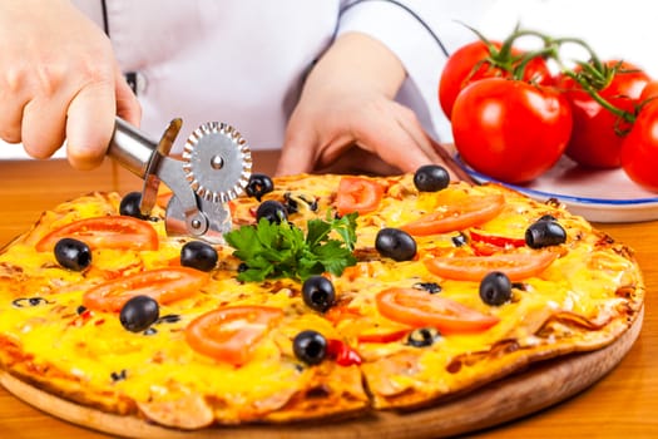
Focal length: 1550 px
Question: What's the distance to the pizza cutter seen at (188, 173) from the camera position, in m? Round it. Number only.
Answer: 0.79

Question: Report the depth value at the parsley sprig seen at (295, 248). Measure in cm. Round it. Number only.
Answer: 80

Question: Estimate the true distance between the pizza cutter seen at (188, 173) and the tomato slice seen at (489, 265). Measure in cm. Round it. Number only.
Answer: 16

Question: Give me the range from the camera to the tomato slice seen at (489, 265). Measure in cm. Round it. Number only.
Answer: 79

